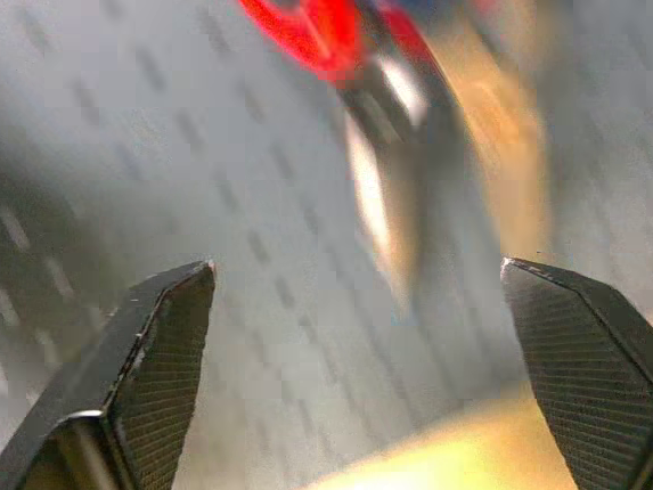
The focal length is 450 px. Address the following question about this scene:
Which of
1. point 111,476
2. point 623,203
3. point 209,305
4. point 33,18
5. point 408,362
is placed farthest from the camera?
point 408,362

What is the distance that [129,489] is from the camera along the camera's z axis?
62 mm

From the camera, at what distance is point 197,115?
6.71 inches

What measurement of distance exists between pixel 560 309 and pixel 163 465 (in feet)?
0.24

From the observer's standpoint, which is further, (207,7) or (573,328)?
(207,7)

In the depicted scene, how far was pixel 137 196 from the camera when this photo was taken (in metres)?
0.18

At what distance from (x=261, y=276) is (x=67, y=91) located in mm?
107

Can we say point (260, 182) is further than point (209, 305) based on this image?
Yes

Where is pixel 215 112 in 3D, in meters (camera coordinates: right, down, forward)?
(-0.042, -0.051, 0.171)

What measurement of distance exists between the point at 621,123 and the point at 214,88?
0.18m

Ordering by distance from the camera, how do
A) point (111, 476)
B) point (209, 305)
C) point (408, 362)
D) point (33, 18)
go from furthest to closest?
point (408, 362), point (33, 18), point (209, 305), point (111, 476)

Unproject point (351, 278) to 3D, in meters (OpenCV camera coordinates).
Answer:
(0.012, 0.016, 0.217)

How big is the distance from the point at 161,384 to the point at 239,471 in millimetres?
234

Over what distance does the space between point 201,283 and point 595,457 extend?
75 millimetres

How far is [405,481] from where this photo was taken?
25.2 centimetres

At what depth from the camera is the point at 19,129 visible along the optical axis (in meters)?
0.16

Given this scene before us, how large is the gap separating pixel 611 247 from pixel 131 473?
9.67 inches

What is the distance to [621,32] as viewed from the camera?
182 millimetres

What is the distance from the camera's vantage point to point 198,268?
90mm

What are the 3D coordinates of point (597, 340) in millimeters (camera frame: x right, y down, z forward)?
(43, 15, 72)

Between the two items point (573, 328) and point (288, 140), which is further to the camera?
point (288, 140)

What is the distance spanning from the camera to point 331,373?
0.25m

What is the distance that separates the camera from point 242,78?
0.543 ft
